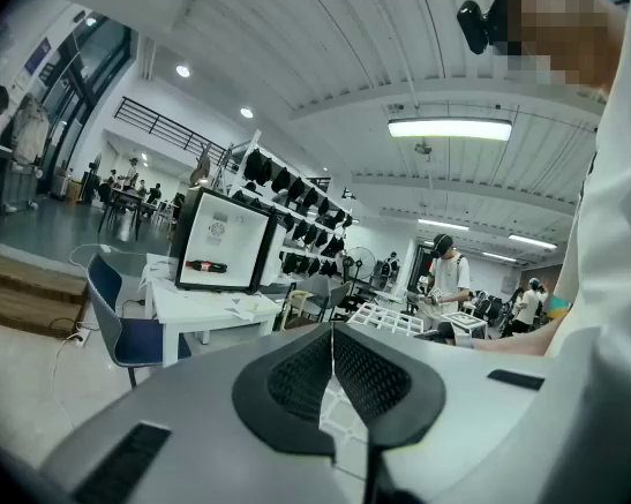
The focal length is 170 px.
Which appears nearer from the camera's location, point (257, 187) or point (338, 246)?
point (257, 187)

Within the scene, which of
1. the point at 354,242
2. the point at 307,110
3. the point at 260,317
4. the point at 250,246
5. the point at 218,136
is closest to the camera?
the point at 260,317

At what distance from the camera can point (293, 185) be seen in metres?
1.80

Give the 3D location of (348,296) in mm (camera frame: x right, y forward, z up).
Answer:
(498, 2559, -685)

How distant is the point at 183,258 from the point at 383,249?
4611 millimetres

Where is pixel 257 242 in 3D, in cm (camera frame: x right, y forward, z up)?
(-32.9, 97.6, 5.1)

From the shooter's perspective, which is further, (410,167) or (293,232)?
(410,167)

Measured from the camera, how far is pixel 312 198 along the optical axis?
2030 millimetres

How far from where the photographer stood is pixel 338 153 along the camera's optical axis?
114.27 inches

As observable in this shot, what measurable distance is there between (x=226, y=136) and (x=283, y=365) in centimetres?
437.8

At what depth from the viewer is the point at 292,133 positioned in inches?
92.82

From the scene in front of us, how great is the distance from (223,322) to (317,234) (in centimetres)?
186.4

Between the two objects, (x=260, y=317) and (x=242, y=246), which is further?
(x=242, y=246)

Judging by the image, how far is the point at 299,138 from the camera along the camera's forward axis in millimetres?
2468

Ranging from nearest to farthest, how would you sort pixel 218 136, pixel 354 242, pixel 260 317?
pixel 260 317
pixel 218 136
pixel 354 242

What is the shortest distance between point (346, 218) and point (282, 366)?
2825mm

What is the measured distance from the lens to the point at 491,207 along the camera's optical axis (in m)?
2.45

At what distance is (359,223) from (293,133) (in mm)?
3089

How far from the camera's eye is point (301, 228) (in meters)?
2.12

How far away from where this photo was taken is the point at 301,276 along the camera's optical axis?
238.2 centimetres

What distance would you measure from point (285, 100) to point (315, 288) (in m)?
2.57

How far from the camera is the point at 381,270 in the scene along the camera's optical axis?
4.55 m

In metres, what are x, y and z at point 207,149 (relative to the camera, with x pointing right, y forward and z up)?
(-0.923, 1.213, 0.841)
